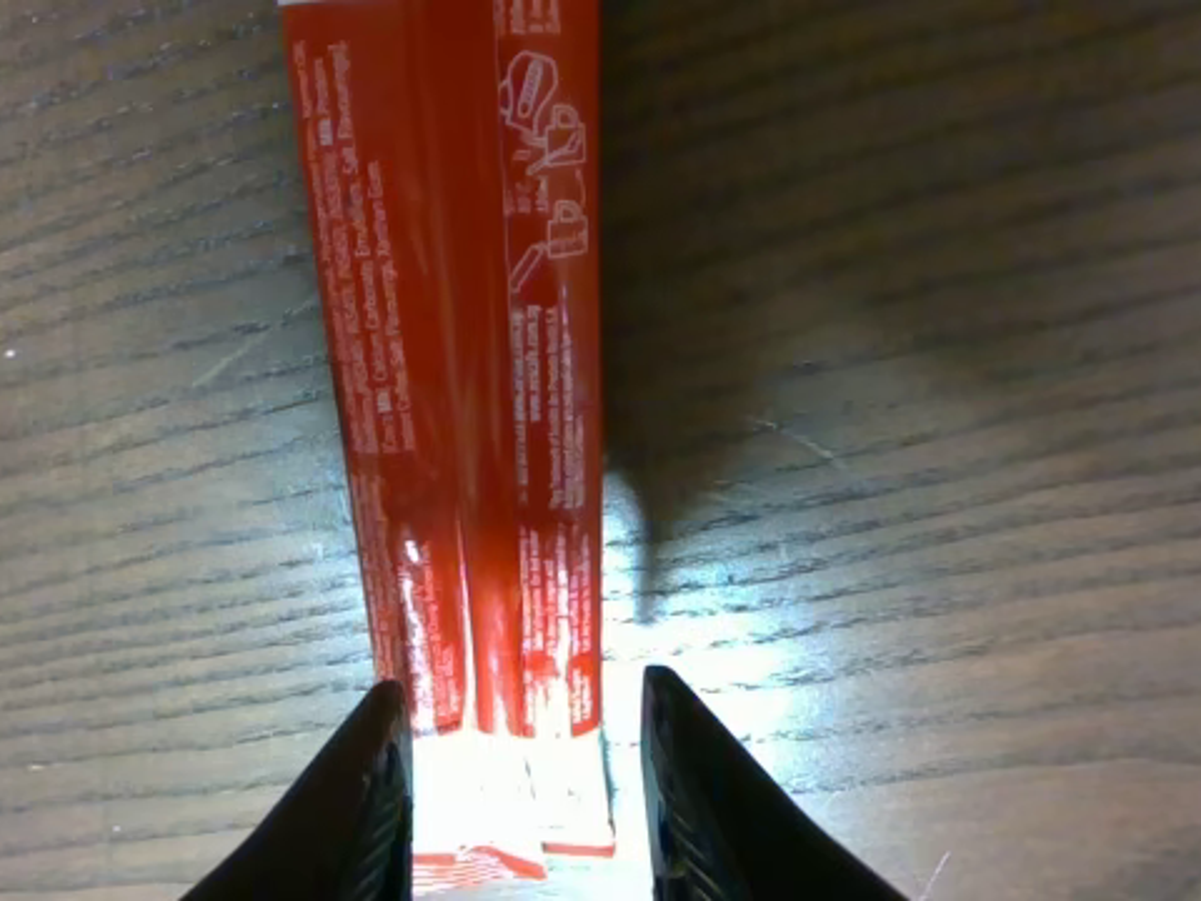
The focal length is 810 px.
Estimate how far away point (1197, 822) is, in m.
0.11
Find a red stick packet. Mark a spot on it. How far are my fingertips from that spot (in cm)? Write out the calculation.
Where the fingertips would meet: pixel (503, 745), depth ~ 9.5 cm
Red stick packet: pixel (444, 86), depth ~ 7.6 cm
Forward = object depth - fingertip depth = 7.6 - 9.5 = -1.9 cm
Right of the fingertips ~ -0.6 cm
Down from the fingertips ~ -6.9 cm
Distance = sqrt(forward**2 + right**2 + down**2) = sqrt((-1.9)**2 + (-0.6)**2 + (-6.9)**2) = 7.2 cm
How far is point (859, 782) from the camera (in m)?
0.11
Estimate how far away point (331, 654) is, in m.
0.11
